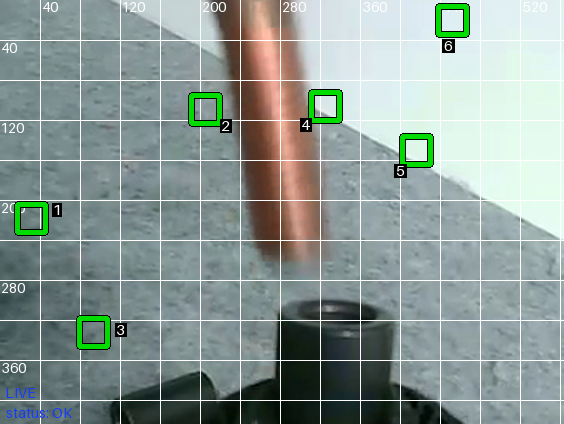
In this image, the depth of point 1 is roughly 35.6 centimetres.
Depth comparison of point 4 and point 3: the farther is point 4.
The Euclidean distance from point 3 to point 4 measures 29.1 centimetres.
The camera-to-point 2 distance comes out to 49.9 centimetres.
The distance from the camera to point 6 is 46.3 centimetres.
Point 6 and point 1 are 27.6 centimetres apart.
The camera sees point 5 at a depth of 50.6 centimetres.
